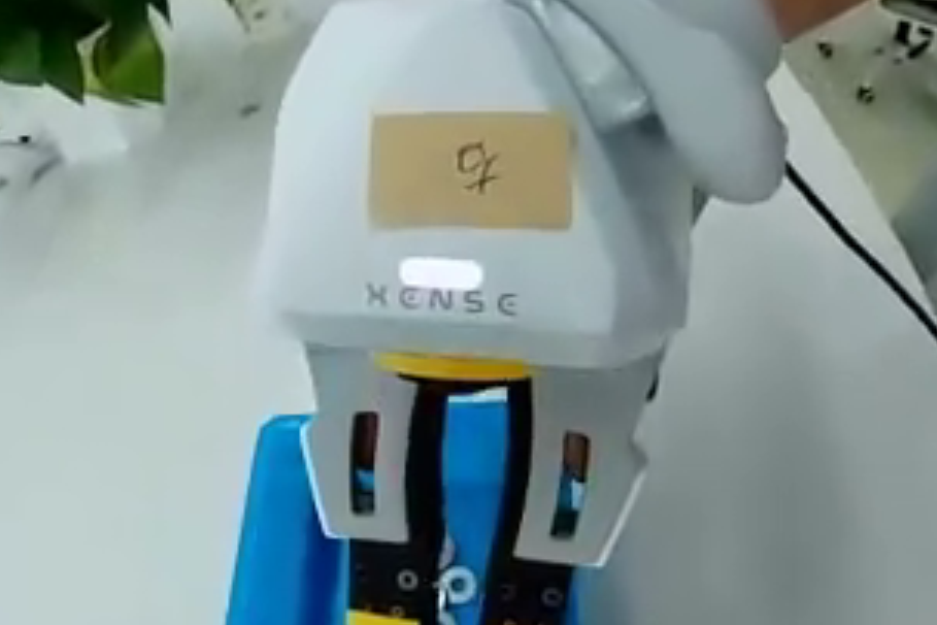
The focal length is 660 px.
- How long does the tan label near x=480, y=171 measure from end to end?
- ~2.5 centimeters
